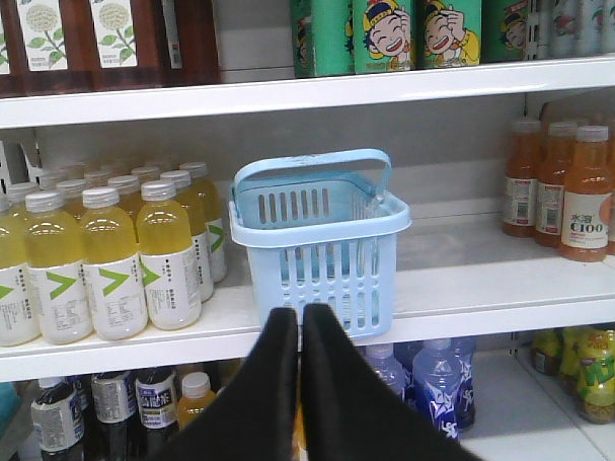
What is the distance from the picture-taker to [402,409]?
0.076m

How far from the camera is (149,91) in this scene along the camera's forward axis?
527mm

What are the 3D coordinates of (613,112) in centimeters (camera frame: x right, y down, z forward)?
(55.9, -21.6, 92.5)

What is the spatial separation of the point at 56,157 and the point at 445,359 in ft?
2.391

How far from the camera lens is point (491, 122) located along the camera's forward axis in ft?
3.025

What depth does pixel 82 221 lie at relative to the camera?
1.919 ft

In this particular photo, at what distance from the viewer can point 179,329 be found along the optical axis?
2.074ft

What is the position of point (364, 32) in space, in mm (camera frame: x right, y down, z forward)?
(63, -220, 552)

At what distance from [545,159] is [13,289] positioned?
0.778 meters

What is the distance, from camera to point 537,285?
2.266 ft

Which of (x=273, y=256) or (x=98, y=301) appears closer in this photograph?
(x=273, y=256)

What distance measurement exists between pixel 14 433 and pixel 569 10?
3.773ft

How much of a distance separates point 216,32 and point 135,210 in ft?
1.209

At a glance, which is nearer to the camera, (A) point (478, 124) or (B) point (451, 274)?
(B) point (451, 274)

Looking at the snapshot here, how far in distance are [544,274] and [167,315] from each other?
20.51 inches

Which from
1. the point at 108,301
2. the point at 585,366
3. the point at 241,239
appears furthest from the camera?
the point at 585,366

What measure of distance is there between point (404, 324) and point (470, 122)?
462 millimetres

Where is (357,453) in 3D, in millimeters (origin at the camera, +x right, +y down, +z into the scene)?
(6, 28, 63)

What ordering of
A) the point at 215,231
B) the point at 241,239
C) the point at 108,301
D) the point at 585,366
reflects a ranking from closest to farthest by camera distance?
the point at 241,239 → the point at 108,301 → the point at 215,231 → the point at 585,366

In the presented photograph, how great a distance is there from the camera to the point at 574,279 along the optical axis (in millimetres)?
703

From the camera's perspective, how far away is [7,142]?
85.8 centimetres

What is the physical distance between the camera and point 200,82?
0.780 meters

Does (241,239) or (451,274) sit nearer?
(241,239)
